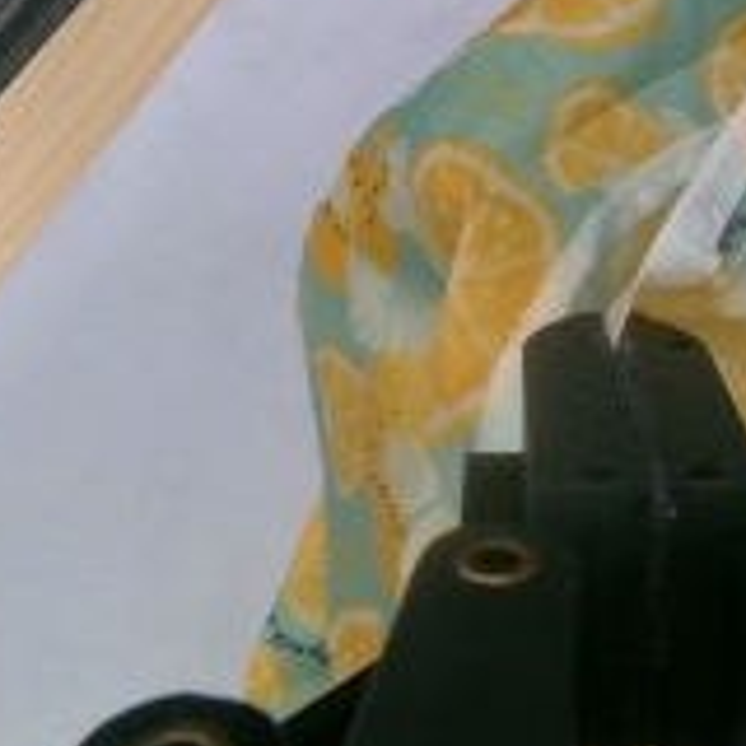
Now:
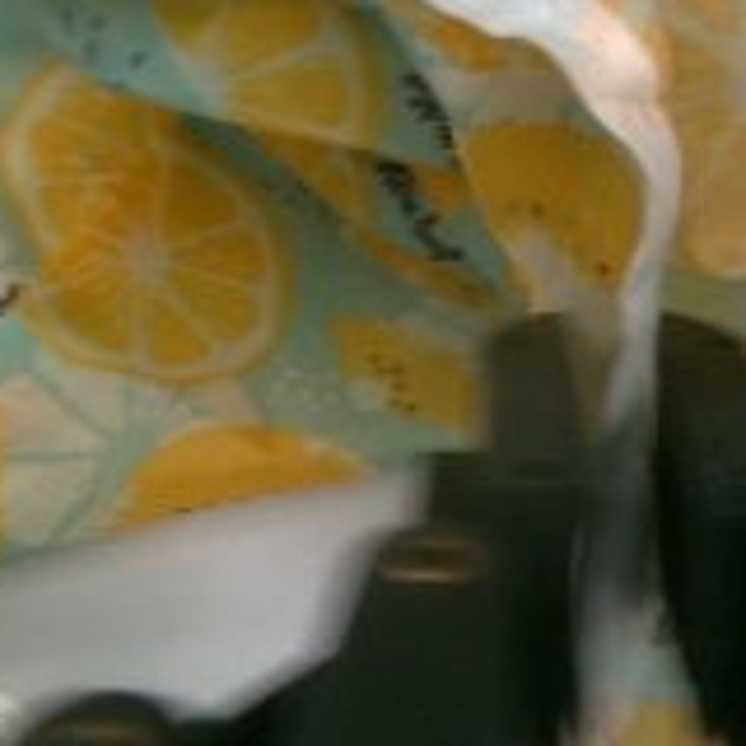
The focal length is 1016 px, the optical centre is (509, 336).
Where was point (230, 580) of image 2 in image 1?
out of view
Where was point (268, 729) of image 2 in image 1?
on the gripper
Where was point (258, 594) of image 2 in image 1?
out of view
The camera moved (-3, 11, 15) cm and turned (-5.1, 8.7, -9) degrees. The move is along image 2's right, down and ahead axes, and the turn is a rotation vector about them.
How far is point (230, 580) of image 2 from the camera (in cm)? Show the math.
Same point in image 1: out of view, so can't triangulate
Depth by eye ≈ 16.5 cm
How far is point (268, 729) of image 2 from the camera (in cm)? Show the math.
Same point in image 1: it moves with the camera, so can't triangulate
Depth by eye ≈ 6.6 cm
